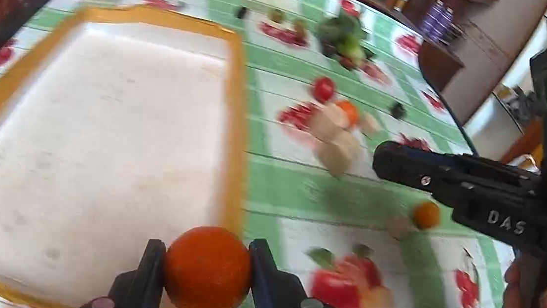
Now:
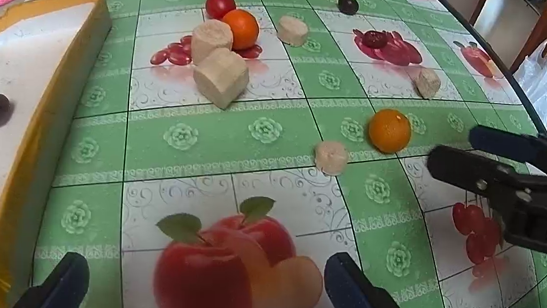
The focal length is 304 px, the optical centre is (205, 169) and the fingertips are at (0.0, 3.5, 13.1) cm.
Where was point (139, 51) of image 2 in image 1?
[263, 103]
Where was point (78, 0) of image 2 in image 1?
[213, 32]
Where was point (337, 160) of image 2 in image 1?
[400, 229]
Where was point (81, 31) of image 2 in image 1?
[229, 67]
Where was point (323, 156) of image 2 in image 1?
[392, 225]
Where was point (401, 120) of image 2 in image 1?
[435, 210]
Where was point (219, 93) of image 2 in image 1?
[344, 166]
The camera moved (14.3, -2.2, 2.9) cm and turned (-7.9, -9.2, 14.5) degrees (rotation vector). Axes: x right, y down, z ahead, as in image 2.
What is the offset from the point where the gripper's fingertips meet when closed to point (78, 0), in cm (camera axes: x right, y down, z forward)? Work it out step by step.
Match in image 1: (213, 32)
Lens distortion: too large to triangulate
Estimated depth ≈ 24.7 cm
Right of the camera ≈ -12.5 cm
Down from the camera ≈ -16.7 cm
From the fingertips = (right, down, depth) − fingertips = (-12.5, -16.7, 24.7) − (0.0, 3.5, 13.1) = (-12.5, -20.2, 11.6) cm
Between the fingers? no
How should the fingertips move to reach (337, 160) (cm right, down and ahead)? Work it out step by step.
Match in image 1: (400, 229)
Lens distortion: too large to triangulate
Estimated depth ≈ 17.5 cm
Right of the camera ≈ 8.2 cm
Down from the camera ≈ -0.6 cm
From the fingertips = (right, down, depth) − fingertips = (8.2, -0.6, 17.5) − (0.0, 3.5, 13.1) = (8.2, -4.1, 4.4) cm
Between the fingers? no
